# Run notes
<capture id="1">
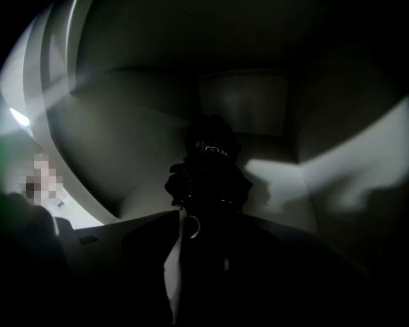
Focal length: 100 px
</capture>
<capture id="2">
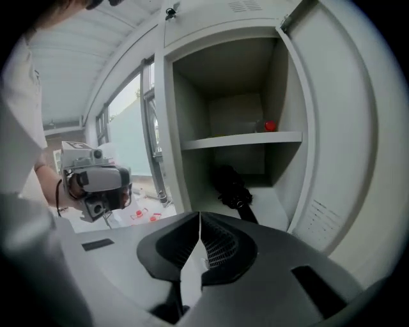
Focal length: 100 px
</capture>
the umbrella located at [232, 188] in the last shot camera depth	0.305 m
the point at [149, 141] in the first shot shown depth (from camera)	0.183 m
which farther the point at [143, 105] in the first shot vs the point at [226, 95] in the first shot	The point at [226, 95] in the first shot
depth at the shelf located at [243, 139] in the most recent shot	0.189 m
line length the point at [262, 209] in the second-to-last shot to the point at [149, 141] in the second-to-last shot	0.235 m
